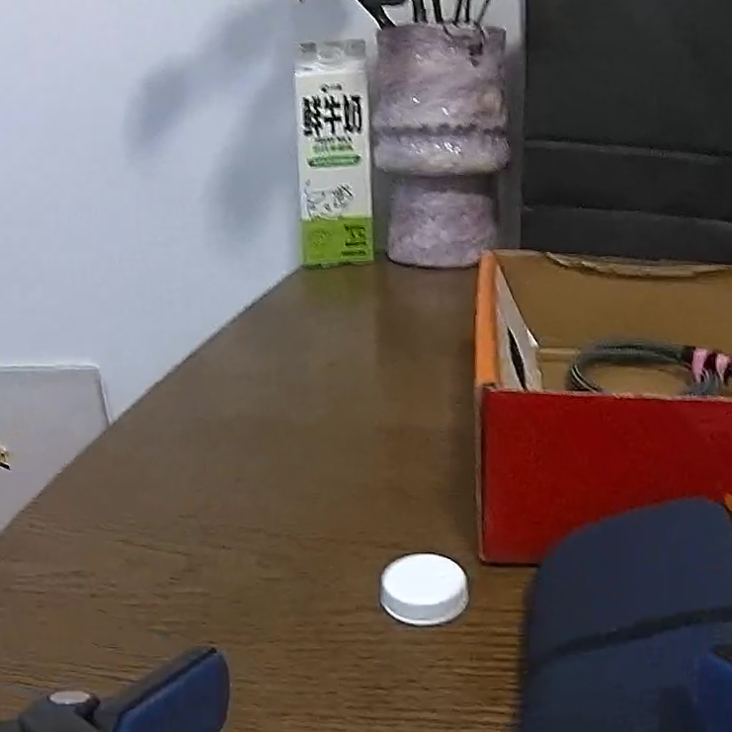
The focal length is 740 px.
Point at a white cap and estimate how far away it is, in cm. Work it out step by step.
Location: (423, 587)
Endpoints: (381, 589), (467, 589)
Size in the image = 467 - 381 = 86 px
Real size ≈ 3.0 cm
Distance = focal length * real size / size in the image = 740 * 3.0 / 86 = 25.8 cm
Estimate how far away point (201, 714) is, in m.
0.13
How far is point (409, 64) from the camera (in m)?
0.61
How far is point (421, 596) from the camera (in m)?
0.25
